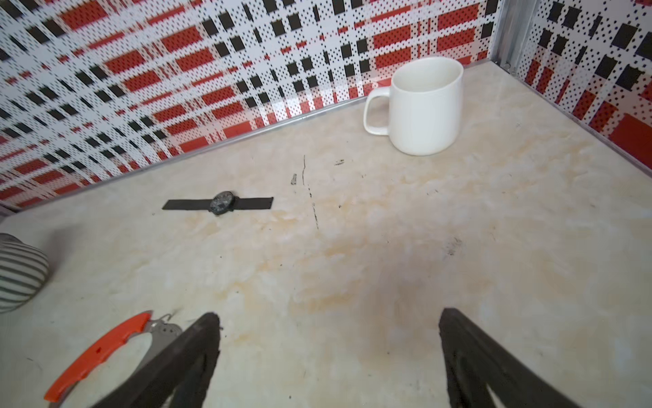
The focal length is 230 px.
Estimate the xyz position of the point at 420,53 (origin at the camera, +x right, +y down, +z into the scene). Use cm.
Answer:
(17.4, -26.2, 43.8)

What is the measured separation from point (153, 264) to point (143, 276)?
0.060ft

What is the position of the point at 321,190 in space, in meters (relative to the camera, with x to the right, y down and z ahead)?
(-0.011, -0.012, 0.329)

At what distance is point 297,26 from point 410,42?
0.210m

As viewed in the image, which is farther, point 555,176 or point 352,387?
point 555,176

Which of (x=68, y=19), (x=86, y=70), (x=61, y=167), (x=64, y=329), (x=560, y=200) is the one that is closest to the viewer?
(x=560, y=200)

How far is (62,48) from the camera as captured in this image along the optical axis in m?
0.382

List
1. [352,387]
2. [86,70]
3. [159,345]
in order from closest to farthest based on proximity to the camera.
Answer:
[352,387], [159,345], [86,70]

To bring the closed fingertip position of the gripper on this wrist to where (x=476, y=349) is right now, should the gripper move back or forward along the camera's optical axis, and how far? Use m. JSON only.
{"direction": "back", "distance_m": 0.021}

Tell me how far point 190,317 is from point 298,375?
14.9cm

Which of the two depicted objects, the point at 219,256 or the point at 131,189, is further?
the point at 131,189

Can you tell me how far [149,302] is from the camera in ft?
0.960

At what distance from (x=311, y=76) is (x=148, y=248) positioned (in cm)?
40.7

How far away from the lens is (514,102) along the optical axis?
0.329m

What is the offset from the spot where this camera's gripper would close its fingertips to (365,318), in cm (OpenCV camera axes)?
(3.5, 5.6, 12.2)

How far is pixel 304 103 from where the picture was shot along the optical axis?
1.642 ft

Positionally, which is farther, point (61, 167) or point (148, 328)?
point (61, 167)

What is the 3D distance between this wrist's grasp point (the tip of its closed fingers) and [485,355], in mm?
55

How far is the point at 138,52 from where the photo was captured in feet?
1.314

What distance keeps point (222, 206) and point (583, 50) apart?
56.0 centimetres

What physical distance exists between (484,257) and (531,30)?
0.411 m

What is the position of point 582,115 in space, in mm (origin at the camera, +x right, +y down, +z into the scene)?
(375, -117, 337)

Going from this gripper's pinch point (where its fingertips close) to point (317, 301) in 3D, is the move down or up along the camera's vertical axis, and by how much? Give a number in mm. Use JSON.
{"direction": "down", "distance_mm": 49}

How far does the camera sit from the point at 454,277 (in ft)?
0.714

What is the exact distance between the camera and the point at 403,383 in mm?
182

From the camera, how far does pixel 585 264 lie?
197mm

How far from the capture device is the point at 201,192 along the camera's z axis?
15.81 inches
